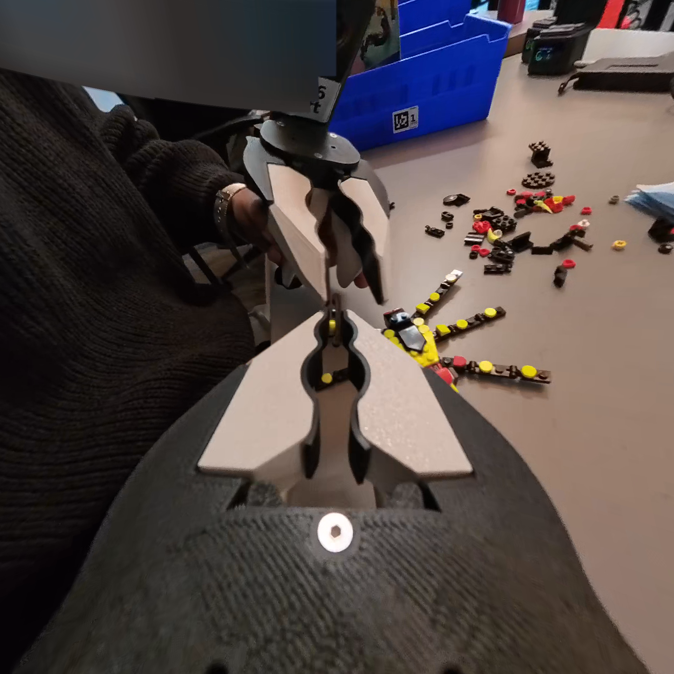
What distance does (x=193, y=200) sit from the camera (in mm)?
283

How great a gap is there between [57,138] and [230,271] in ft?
4.71

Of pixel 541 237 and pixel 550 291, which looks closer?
pixel 550 291

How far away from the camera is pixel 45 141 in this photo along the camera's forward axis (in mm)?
174

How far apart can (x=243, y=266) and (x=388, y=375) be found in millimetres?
1526

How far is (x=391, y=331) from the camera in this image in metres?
0.21

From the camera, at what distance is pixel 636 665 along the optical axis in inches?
1.57

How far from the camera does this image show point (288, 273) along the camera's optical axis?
184 mm

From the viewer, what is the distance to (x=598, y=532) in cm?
13.6

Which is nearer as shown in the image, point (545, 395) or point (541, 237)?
point (545, 395)

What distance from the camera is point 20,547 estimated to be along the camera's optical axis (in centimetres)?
11.3

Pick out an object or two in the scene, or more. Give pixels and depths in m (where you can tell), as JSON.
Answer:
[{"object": "small black-and-yellow lego segment", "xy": [332, 325]}, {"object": "spider-like model", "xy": [419, 343], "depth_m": 0.199}]

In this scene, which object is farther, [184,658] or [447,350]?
[447,350]

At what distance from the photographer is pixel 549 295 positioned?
0.23 m

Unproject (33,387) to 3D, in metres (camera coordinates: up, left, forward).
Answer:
(-0.025, 0.147, 0.137)

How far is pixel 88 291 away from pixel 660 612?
0.33 m

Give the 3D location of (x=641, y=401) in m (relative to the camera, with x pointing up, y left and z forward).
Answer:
(-0.038, -0.178, 0.165)

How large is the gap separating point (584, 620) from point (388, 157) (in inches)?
20.91
